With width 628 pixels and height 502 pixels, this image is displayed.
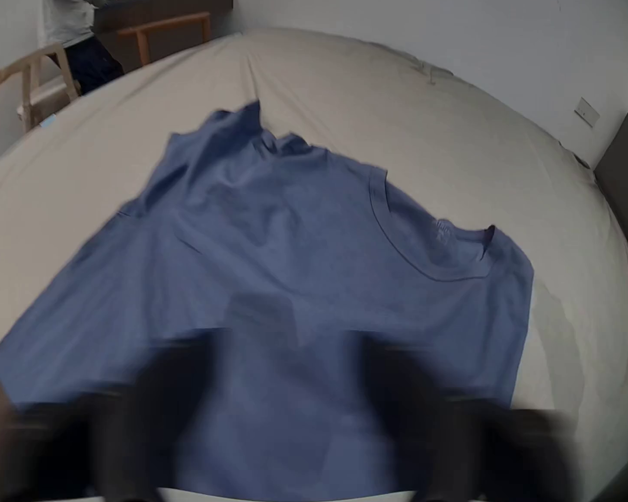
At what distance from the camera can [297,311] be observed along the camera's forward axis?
0.173 m

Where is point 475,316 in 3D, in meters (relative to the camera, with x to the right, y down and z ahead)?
(0.148, 0.063, 0.193)

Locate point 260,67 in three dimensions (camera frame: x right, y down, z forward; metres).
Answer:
(-0.122, -0.444, 0.476)

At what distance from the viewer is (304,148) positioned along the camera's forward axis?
11.34 inches

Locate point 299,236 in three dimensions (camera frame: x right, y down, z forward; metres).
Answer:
(-0.013, -0.013, 0.226)

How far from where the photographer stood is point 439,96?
568 millimetres

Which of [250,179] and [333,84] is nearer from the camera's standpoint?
[250,179]

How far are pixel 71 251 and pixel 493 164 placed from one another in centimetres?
68.1

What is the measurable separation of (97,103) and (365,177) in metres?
0.591

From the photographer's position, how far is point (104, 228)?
19.3cm

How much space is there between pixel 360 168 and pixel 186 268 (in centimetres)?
22.3

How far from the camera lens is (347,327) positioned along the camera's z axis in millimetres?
173

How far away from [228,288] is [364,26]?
1.288 metres

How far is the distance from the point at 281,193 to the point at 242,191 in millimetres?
41

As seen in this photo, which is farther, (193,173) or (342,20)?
(342,20)

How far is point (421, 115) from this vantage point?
449 millimetres

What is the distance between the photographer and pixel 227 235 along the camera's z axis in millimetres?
210

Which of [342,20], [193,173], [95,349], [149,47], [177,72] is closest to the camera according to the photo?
[95,349]

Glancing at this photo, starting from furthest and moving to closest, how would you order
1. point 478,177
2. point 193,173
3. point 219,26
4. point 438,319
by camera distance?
point 219,26, point 478,177, point 193,173, point 438,319

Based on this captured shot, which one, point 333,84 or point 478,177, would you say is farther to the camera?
point 333,84

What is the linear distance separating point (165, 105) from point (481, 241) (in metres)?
0.538

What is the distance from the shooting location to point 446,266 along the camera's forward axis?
23.5 centimetres

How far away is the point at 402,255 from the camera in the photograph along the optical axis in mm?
236
